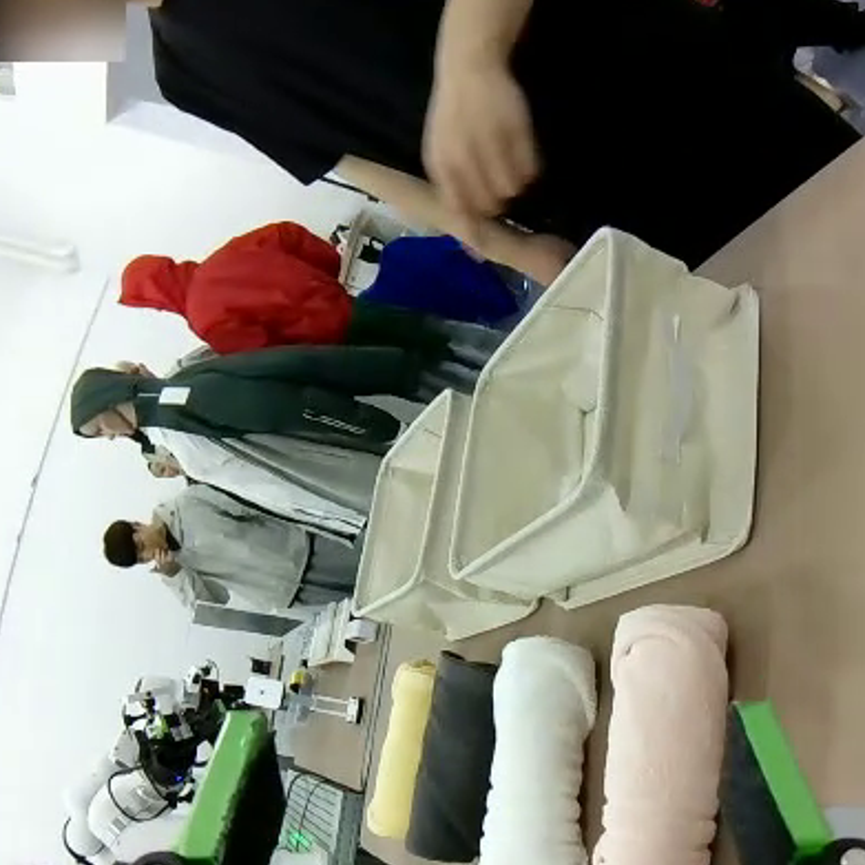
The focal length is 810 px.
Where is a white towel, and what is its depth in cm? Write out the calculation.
Position in the image: (538, 770)
Edges: (491, 763), (582, 770)
Size in pixels = √((582 - 491)² + (770 - 763)²) = 91 px
Actual size ≈ 7.3 cm
Distance from the camera = focal length × actual size / size in pixels = 810 × 7.3 / 91 = 65.0 cm
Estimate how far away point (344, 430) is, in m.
1.967
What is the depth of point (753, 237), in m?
0.614
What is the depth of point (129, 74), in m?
2.480
